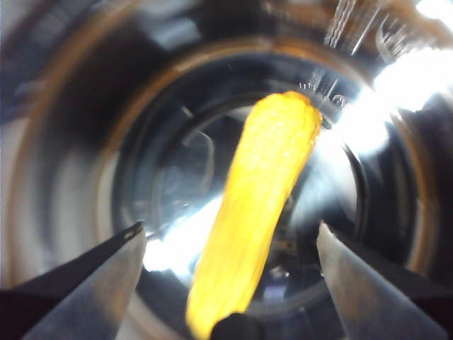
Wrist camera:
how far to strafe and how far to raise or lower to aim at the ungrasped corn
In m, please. 0.012 m right; 0.002 m up.
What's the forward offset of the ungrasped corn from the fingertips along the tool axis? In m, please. Approx. 0.019 m.
